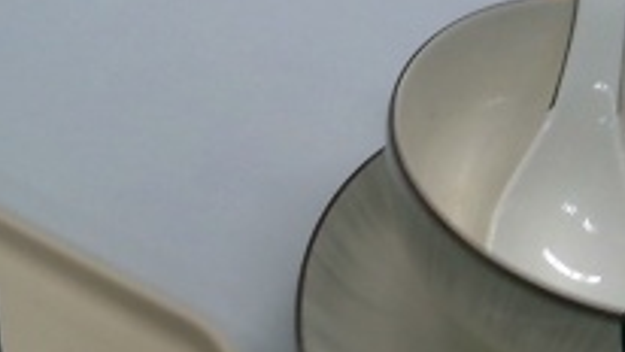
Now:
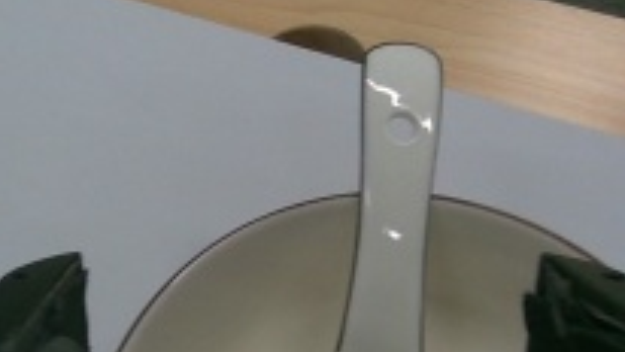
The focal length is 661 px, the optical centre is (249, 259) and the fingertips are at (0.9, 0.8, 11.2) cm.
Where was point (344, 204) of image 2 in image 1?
[562, 2]
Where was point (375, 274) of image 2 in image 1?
[586, 48]
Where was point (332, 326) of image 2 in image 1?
[546, 91]
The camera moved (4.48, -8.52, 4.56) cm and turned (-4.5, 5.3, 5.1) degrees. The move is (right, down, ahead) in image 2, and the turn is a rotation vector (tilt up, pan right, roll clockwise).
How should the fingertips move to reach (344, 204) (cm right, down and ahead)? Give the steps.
Same point in image 1: (562, 2)
Lens distortion: small
Without the rotation = (562, 2) rotated by (4.5, -5.3, -5.1) degrees = (474, -73)
Parallax in y = -73 - 204 = -277 px
Pixels from centre = -73 - 259 = -332 px
Depth = (focal length × move down - pixels from centre × move ahead) / parallax = (661 × (-8.52) - (-332) × 4.56) / (-277) = (-5631.72 - (-1513.92)) / (-277) = -4117.8 / (-277) = 14.9 cm
Right of the camera = (x - centre x) × depth / focal length = (344 - 249) × 14.9 / 661 = 2.1 cm
Down from the camera = (y - centre y) × depth / focal length = (204 - 259) × 14.9 / 661 = -1.2 cm
From the fingertips = (right, down, depth) - fingertips = (2.1, -1.2, 14.9) - (0.9, 0.8, 11.2) = (1.2, -2.0, 3.7) cm
If I closed now, would that point be between the fingertips? no
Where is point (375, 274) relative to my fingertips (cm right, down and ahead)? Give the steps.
Same point in image 1: (586, 48)
Lens distortion: small
Without the rotation = (586, 48) rotated by (4.5, -5.3, -5.1) degrees = (499, -27)
Parallax in y = -27 - 274 = -301 px
Pixels from centre = -27 - 259 = -286 px
Depth = (focal length × move down - pixels from centre × move ahead) / parallax = (661 × (-8.52) - (-286) × 4.56) / (-301) = (-5631.72 - (-1304.16)) / (-301) = -4327.56 / (-301) = 14.4 cm
Right of the camera = (x - centre x) × depth / focal length = (375 - 249) × 14.4 / 661 = 2.7 cm
Down from the camera = (y - centre y) × depth / focal length = (274 - 259) × 14.4 / 661 = 0.3 cm
From the fingertips = (right, down, depth) - fingertips = (2.7, 0.3, 14.4) - (0.9, 0.8, 11.2) = (1.8, -0.5, 3.2) cm
If I closed now, would that point be between the fingertips? no
